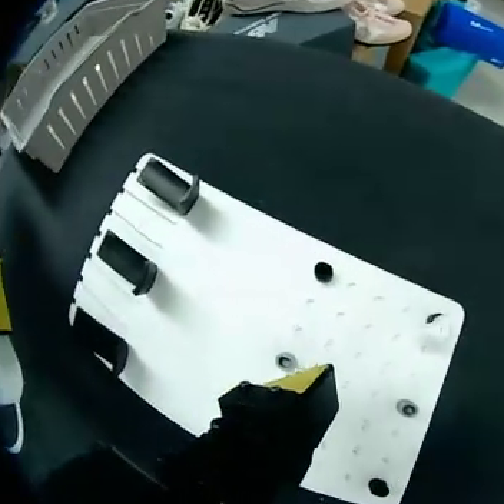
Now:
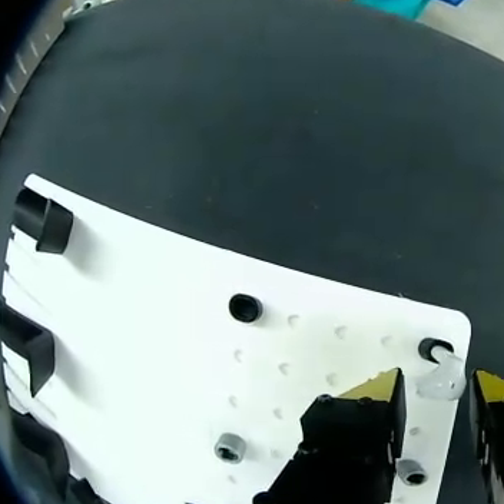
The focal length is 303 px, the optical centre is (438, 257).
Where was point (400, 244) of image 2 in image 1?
[425, 254]
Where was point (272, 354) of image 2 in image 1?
[333, 305]
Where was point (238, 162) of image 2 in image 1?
[327, 187]
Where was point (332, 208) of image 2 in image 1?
[385, 226]
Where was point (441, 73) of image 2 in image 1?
[467, 143]
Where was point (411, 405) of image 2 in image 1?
[414, 355]
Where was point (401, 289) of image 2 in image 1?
[423, 282]
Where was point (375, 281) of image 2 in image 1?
[406, 274]
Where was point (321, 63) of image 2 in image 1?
[385, 129]
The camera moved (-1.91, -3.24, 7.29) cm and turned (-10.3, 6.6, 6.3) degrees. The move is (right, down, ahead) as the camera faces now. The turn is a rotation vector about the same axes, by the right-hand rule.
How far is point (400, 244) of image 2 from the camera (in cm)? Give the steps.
Match in image 1: (425, 254)
Lens distortion: small
Without the rotation = (425, 254) rotated by (10.3, -6.6, -6.3) degrees = (386, 202)
Parallax in y = 202 - 244 = -42 px
Pixels from centre = 202 - 257 = -55 px
Depth = (focal length * move down - pixels from centre * move ahead) / parallax = (303 * (-3.24) - (-55) * 7.29) / (-42) = (-981.72 - (-400.95)) / (-42) = -580.77 / (-42) = 13.8 cm
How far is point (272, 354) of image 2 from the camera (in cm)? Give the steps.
Match in image 1: (333, 305)
Lens distortion: too large to triangulate
Depth: about 10.3 cm
